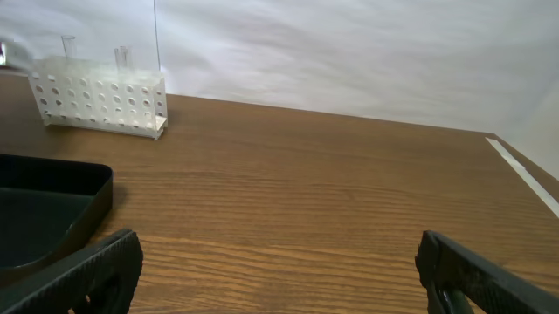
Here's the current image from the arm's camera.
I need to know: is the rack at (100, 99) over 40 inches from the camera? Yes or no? no
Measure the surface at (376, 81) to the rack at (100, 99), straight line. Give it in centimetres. 50.5 centimetres
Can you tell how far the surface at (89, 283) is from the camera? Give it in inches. 2.9 inches
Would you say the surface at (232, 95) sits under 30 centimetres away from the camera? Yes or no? no
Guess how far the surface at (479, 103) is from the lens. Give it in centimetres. 62.5 centimetres
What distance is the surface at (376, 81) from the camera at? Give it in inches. 23.4 inches
